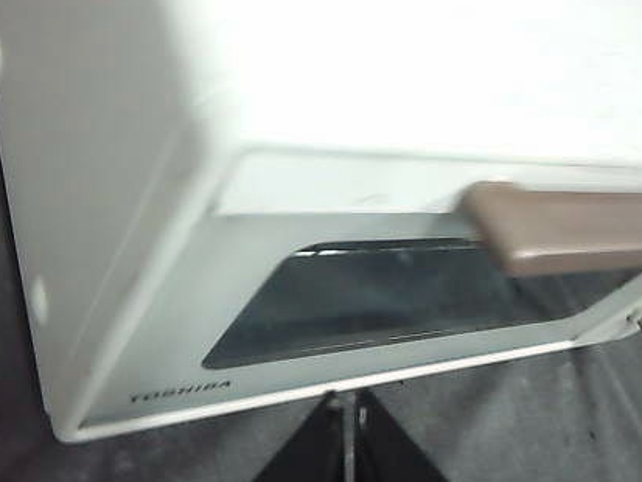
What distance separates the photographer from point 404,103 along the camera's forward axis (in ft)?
0.560

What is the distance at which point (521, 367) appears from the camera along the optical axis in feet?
1.454

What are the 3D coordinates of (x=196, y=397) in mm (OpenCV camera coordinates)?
(-49, 62, 283)

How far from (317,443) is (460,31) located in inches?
5.70

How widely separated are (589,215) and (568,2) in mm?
94

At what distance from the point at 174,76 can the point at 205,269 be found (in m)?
0.055

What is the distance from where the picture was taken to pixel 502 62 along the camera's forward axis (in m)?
0.205

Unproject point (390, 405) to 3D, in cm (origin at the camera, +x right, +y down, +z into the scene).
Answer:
(3.8, 8.9, 38.1)

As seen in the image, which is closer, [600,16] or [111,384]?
[111,384]

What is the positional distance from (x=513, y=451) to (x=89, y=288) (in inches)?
11.01

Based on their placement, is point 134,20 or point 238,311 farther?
point 238,311

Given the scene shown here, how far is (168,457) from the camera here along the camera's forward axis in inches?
12.18

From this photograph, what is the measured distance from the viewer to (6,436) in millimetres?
286

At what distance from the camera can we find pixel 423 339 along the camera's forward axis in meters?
0.329

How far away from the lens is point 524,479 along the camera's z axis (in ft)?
1.283

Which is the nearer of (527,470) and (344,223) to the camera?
(344,223)

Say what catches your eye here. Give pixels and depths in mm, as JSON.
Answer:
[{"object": "oven", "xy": [355, 132], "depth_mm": 158}]

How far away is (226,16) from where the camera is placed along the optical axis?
157 mm
